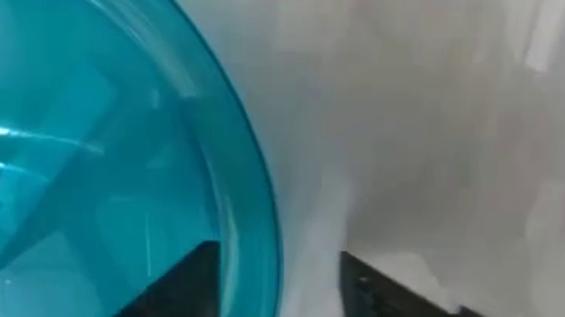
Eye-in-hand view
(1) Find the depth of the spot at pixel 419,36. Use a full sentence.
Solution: From where the picture was taken, the spot at pixel 419,36 is about 9.9 centimeters away.
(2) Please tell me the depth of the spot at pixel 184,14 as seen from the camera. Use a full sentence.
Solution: The distance from the camera to the spot at pixel 184,14 is 10.8 centimeters.
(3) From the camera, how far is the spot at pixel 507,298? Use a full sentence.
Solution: The distance between the lens and the spot at pixel 507,298 is 11.2 centimeters.
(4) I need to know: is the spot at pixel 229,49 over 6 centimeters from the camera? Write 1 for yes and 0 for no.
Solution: 1
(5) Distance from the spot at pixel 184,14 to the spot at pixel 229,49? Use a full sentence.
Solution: The segment joining the spot at pixel 229,49 and the spot at pixel 184,14 has a length of 1.2 centimeters.
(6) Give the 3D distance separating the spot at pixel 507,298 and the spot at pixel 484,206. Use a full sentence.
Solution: The spot at pixel 507,298 and the spot at pixel 484,206 are 2.2 centimeters apart.
